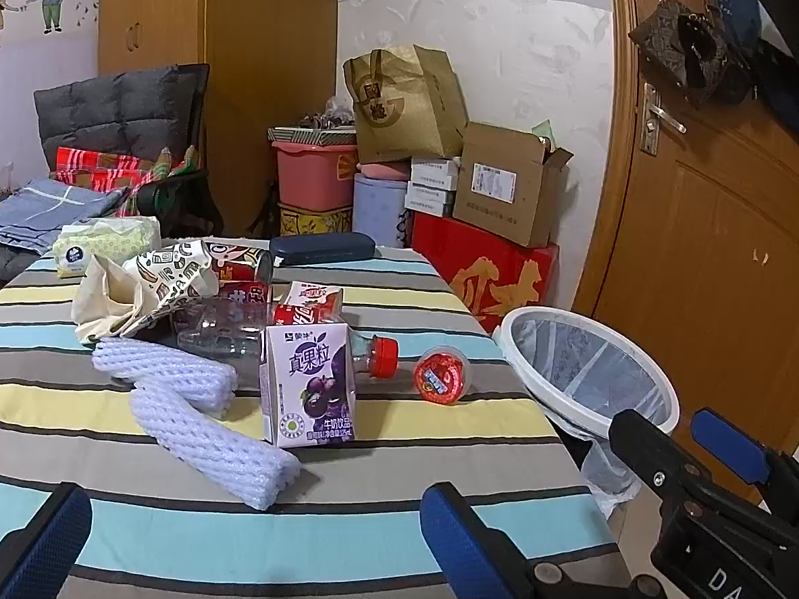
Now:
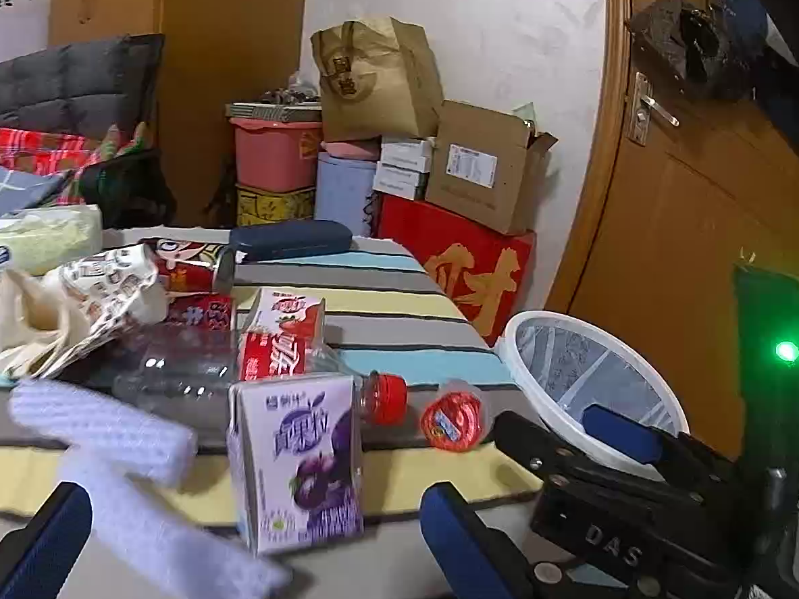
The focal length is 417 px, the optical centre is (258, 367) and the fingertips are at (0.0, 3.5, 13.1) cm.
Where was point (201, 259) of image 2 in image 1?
[245, 259]
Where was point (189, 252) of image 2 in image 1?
[235, 253]
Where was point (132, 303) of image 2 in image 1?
[193, 280]
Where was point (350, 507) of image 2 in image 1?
[346, 419]
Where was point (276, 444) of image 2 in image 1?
[291, 366]
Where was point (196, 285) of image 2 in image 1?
[241, 278]
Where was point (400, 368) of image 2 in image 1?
[399, 339]
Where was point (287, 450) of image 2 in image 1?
[299, 371]
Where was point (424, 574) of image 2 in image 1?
[408, 484]
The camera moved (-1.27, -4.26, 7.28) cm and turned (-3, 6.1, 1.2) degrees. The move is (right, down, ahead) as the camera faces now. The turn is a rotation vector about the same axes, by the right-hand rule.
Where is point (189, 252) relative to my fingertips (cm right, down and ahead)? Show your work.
Same point in image 1: (235, 253)
Lens distortion: small
Corrected for the turn = (235, 253) rotated by (3, -6.1, -1.2) degrees = (187, 229)
Parallax in y = 229 − 252 = -23 px
Pixels from centre = 229 − 367 = -138 px
Depth = (focal length × move down − pixels from centre × move ahead) / parallax = (417 × (-4.26) − (-138) × 7.28) / (-23) = (-1776.42 − (-1004.64)) / (-23) = -771.78 / (-23) = 33.6 cm
Right of the camera ≈ -5.7 cm
Down from the camera ≈ -9.7 cm
From the fingertips = (right, down, depth) − fingertips = (-5.7, -9.7, 33.6) − (0.0, 3.5, 13.1) = (-5.7, -13.2, 20.5) cm
If I closed now, would that point be between the fingertips? no
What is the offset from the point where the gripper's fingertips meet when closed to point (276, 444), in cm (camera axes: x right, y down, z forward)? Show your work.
Same point in image 1: (291, 366)
Lens distortion: small
Corrected for the turn = (291, 366) rotated by (3, -6.1, -1.2) degrees = (246, 344)
Parallax in y = 344 − 444 = -100 px
Pixels from centre = 344 − 367 = -23 px
Depth = (focal length × move down − pixels from centre × move ahead) / parallax = (417 × (-4.26) − (-23) × 7.28) / (-100) = (-1776.42 − (-167.44)) / (-100) = -1608.98 / (-100) = 16.1 cm
Right of the camera = (x − centre x) × depth / focal length = (276 − 258) × 16.1 / 417 = 0.7 cm
Down from the camera = (y − centre y) × depth / focal length = (444 − 367) × 16.1 / 417 = 3.0 cm
From the fingertips = (right, down, depth) − fingertips = (0.7, 3.0, 16.1) − (0.0, 3.5, 13.1) = (0.7, -0.5, 3.0) cm
If I closed now, would that point be between the fingertips? no
